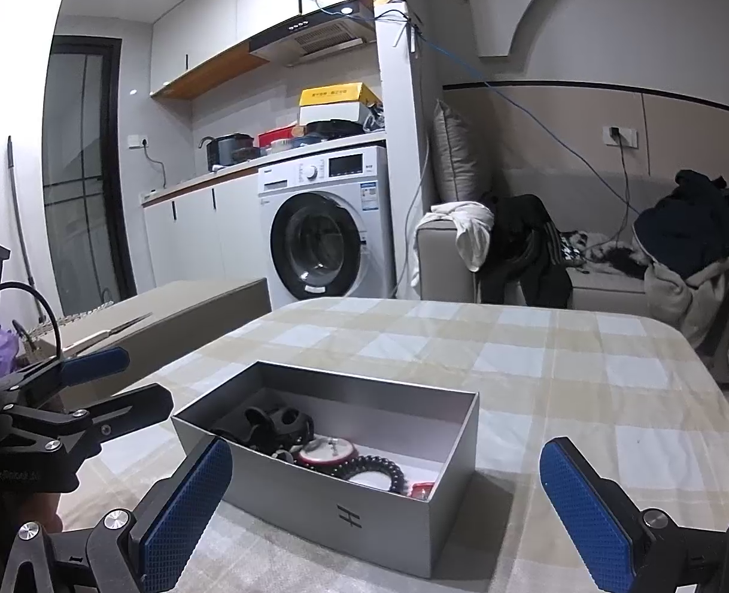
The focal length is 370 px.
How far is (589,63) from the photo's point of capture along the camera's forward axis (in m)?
1.29

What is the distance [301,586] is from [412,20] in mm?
1649

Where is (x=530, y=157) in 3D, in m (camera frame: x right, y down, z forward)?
(0.780, -0.684, 1.559)

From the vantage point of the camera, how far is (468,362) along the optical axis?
39.2 centimetres

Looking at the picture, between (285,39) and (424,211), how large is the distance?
1281 mm

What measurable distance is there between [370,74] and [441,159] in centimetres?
88.0

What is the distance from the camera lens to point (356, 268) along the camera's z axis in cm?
141.9

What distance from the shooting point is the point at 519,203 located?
1.26 m

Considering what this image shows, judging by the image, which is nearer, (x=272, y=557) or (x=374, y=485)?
(x=272, y=557)

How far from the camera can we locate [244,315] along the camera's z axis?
0.70 m

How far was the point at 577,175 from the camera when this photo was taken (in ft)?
4.41

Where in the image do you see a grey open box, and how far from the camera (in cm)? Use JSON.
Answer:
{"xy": [343, 507], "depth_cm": 15.7}

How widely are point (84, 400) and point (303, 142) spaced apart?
151.9 centimetres

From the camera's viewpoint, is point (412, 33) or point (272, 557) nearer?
point (272, 557)

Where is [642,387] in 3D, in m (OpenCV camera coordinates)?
(0.276, 0.084, 0.282)

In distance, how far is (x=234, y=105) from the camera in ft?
7.30

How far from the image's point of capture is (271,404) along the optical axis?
299 mm

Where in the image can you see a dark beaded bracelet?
[379, 468]

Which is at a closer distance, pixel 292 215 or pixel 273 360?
pixel 273 360
